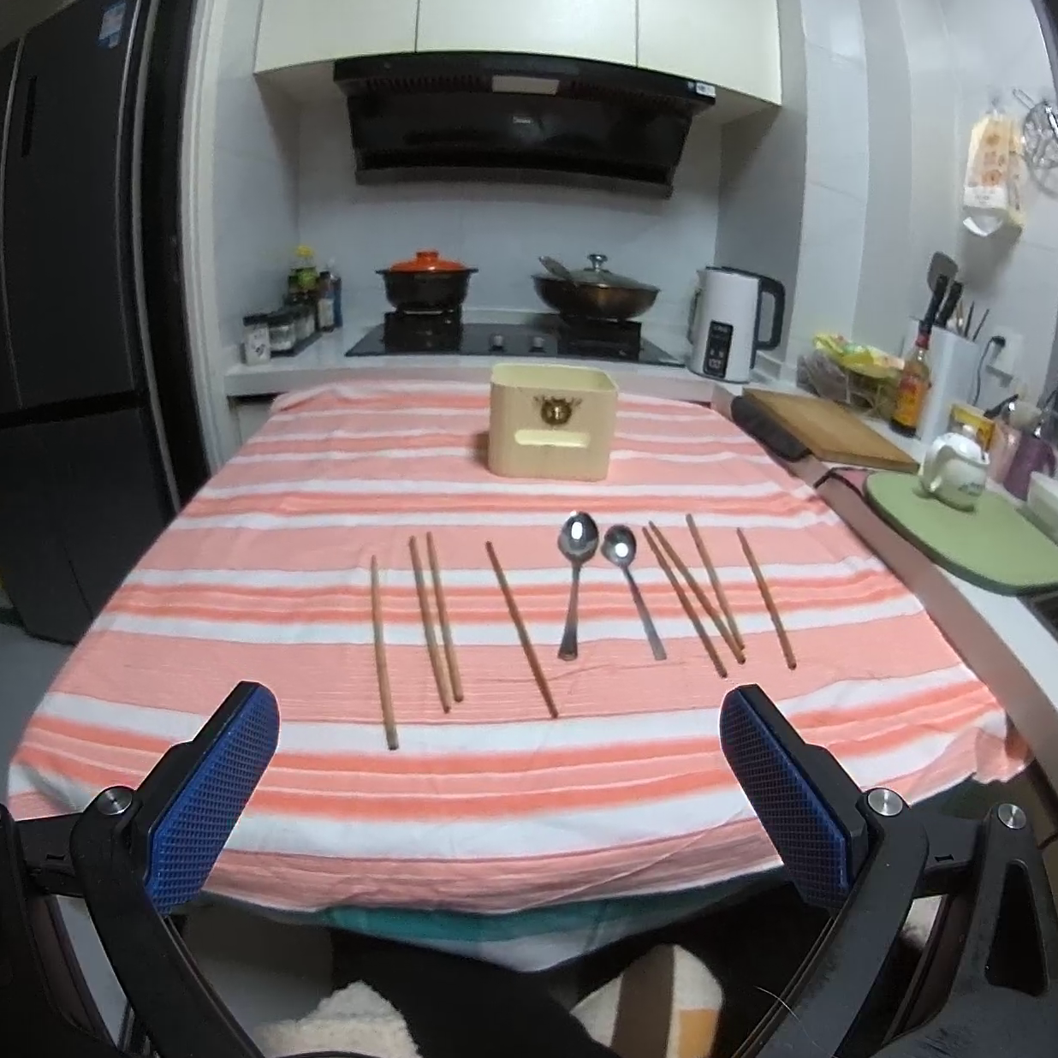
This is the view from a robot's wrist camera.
Suppose the photo fades out column by column, beginning on the right. Is the kettle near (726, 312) gone before the middle of the picture?
Options: no | yes
yes
If the kettle were pushed a little toward the left edge of the frame, would it get farther from the centre?
Options: no | yes
no
